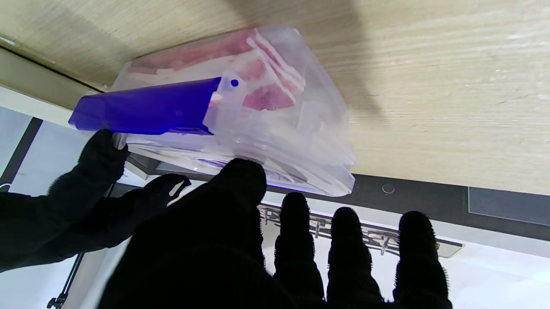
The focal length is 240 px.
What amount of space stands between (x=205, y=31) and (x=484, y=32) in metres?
0.137

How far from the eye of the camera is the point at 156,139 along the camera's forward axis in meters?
0.133

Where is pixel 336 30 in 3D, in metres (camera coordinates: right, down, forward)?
(0.028, -0.061, 0.114)

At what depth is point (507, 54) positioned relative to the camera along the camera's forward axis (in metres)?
0.103

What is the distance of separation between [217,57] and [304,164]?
7.7cm

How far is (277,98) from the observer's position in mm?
122

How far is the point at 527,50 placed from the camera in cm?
9.9

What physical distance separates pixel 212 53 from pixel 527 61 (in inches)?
6.09

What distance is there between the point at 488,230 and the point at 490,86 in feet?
1.041

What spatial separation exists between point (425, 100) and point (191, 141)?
0.478 feet

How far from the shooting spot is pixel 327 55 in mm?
131

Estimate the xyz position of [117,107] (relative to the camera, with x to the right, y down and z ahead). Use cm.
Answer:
(-10.1, -3.0, 14.6)

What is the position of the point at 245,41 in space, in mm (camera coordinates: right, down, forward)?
(-18, -61, 124)

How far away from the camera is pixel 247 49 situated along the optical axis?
4.86 inches

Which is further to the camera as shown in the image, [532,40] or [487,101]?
[487,101]

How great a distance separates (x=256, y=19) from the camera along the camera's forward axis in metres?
0.118

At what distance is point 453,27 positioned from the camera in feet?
0.317

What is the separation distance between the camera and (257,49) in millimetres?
122

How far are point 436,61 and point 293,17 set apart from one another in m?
0.075
